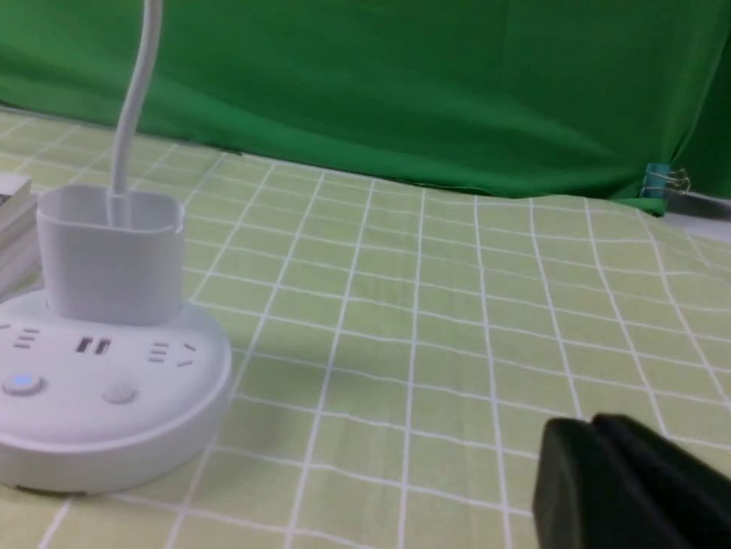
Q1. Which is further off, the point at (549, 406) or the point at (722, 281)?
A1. The point at (722, 281)

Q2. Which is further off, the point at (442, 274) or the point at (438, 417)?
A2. The point at (442, 274)

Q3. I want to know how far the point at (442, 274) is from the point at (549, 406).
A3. 14.1cm

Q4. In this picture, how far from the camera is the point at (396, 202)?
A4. 59.7cm

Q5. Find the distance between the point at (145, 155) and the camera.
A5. 61.9cm

